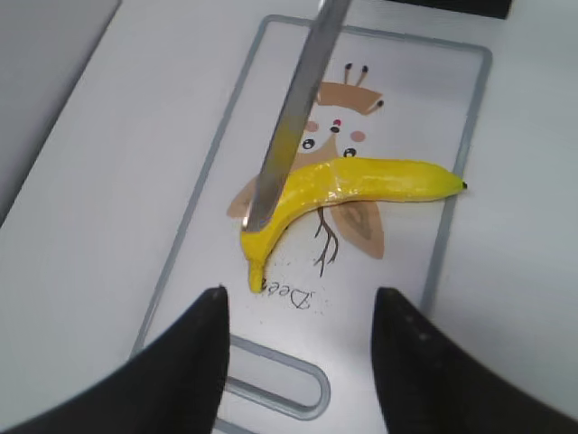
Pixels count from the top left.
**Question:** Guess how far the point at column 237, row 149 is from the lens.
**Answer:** ~406 mm

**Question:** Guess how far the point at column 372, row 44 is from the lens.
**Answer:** ~413 mm

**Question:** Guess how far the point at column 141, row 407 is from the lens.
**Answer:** ~67 mm

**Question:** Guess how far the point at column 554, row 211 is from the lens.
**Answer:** ~346 mm

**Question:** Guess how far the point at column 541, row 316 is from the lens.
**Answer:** ~328 mm

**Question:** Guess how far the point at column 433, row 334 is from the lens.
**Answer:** ~92 mm

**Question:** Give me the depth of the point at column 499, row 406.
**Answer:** ~68 mm

